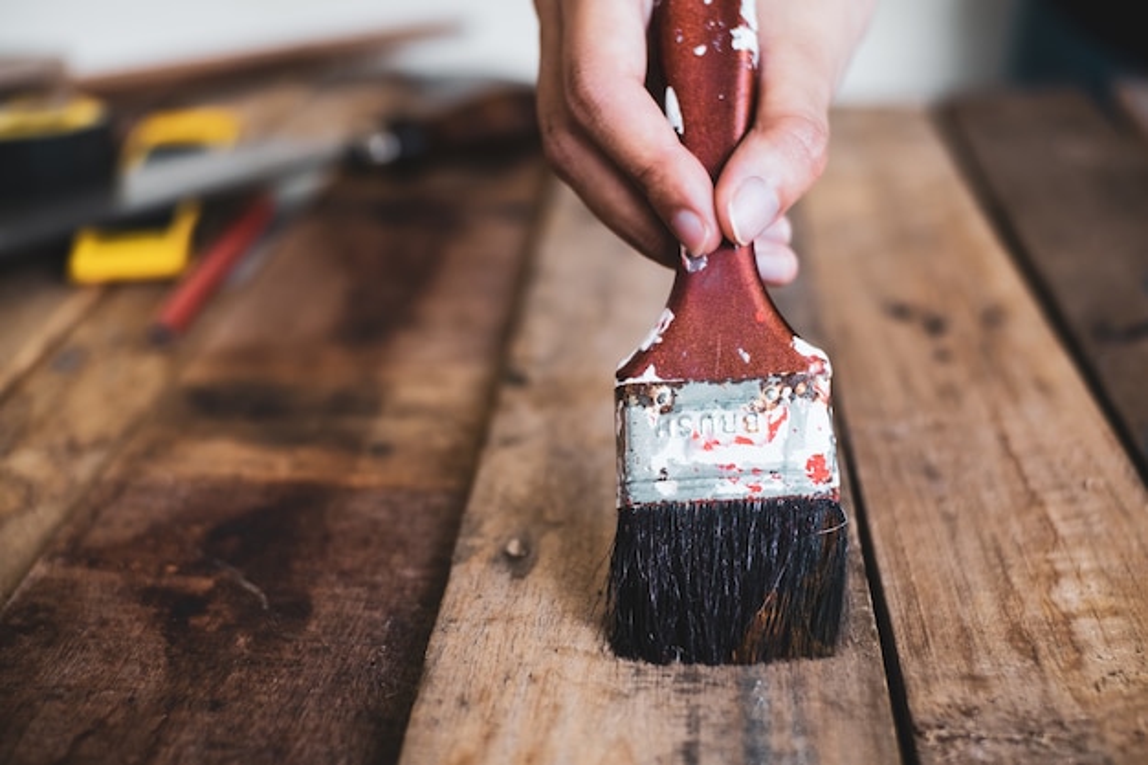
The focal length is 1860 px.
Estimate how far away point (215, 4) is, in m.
0.945
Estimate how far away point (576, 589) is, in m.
0.489
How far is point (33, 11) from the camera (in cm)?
95.6
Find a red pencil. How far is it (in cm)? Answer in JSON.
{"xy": [211, 270], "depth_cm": 64.2}
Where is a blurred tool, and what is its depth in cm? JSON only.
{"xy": [452, 133], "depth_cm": 72.6}
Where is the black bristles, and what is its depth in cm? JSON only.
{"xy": [727, 580], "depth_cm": 47.1}
